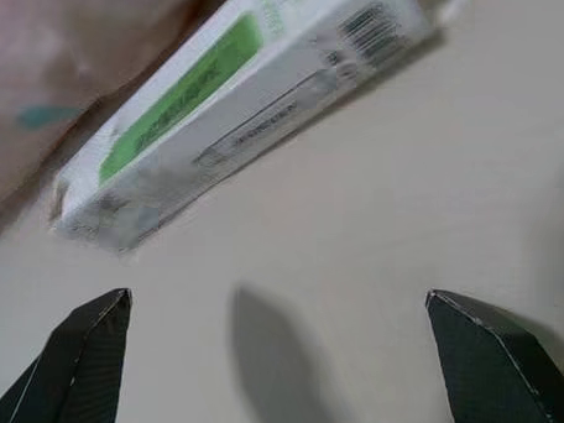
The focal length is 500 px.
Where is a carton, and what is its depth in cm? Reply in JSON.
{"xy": [249, 99], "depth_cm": 13.3}
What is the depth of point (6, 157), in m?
0.235
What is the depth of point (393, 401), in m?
0.117
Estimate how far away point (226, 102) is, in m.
0.134
